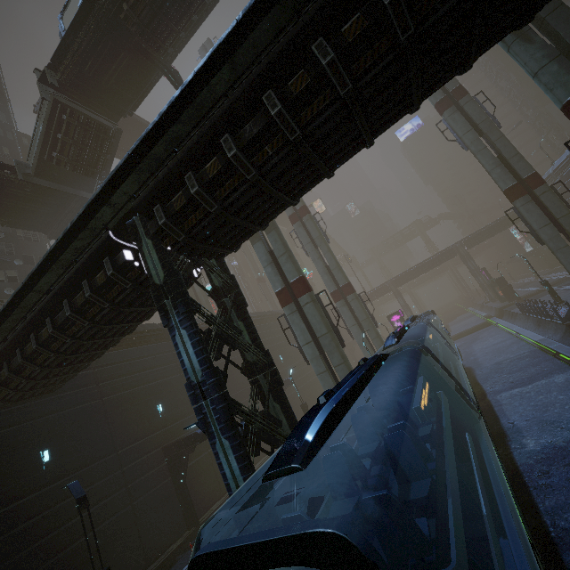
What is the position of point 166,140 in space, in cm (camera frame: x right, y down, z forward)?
(-296, -363, 714)

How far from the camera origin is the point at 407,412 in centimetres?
620

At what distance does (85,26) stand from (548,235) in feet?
109

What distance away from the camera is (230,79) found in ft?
21.4

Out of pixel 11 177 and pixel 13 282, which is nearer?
pixel 11 177

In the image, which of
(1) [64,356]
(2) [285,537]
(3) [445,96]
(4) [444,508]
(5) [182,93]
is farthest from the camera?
(3) [445,96]

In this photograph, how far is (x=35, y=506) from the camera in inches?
504

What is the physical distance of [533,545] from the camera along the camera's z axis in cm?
525

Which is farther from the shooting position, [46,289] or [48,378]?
[48,378]

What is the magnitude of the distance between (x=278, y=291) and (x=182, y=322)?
10042 millimetres

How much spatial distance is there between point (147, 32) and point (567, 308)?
112 feet

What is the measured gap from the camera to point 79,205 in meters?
24.4

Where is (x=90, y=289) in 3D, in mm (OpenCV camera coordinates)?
(-6247, 157, 9148)

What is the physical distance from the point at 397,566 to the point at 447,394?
6.00 meters

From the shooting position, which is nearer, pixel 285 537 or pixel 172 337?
pixel 285 537

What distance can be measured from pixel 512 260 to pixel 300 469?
278 feet

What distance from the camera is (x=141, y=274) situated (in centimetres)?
892

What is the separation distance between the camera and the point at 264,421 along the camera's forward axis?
8.09m

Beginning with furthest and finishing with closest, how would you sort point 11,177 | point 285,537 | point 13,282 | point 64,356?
point 13,282 > point 11,177 > point 64,356 > point 285,537

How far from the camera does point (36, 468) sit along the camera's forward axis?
13.6 meters

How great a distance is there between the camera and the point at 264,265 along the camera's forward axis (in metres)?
18.1

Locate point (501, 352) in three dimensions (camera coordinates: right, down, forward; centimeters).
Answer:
(1885, 584, 2477)

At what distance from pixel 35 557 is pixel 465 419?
17.9 m
